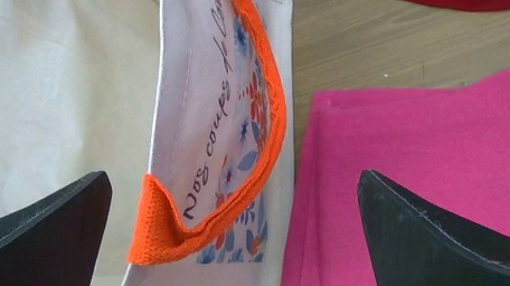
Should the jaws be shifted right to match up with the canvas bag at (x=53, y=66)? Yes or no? No.
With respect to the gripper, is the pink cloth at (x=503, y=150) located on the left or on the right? Right.
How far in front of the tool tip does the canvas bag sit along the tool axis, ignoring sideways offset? 18.2cm.
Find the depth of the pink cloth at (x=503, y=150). 33.6cm.
